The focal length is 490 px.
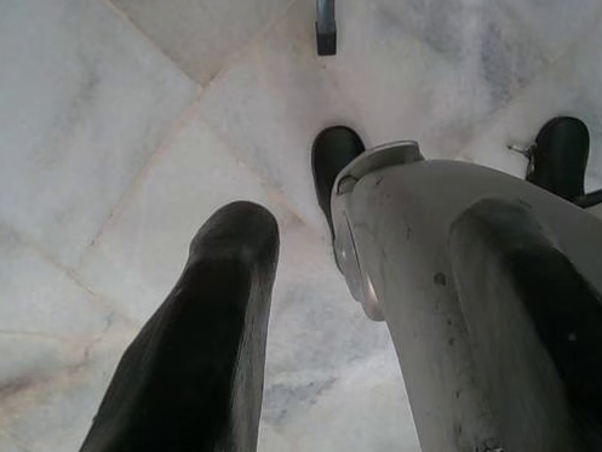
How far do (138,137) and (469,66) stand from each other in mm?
407

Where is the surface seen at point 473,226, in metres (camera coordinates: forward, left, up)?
(0.094, -0.034, 0.000)

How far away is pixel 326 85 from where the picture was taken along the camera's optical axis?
0.576m

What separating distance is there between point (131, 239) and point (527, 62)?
1.749ft

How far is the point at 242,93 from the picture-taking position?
22.75 inches

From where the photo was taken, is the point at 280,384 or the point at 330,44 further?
the point at 280,384

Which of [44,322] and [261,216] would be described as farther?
[44,322]

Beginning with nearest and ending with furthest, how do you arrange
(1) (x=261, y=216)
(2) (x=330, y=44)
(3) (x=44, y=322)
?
(1) (x=261, y=216)
(2) (x=330, y=44)
(3) (x=44, y=322)

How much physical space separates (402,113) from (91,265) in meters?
0.431

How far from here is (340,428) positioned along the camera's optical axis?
26.74 inches

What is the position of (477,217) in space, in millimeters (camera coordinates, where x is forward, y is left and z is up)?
(95, -35, 2)

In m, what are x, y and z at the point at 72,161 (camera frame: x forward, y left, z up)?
(0.598, 0.274, 0.077)

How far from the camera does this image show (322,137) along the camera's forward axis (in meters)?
0.586

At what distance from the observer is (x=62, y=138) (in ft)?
1.940

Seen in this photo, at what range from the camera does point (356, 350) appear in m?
0.651

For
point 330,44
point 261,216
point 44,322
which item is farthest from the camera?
point 44,322

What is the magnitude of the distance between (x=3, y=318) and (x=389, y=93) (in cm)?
56.2

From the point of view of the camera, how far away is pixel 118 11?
557 millimetres

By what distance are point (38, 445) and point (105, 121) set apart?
0.447 m

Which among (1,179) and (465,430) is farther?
(1,179)

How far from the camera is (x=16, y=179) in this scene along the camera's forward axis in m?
0.604

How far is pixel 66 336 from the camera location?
25.61 inches

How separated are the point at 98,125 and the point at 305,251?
29.1cm
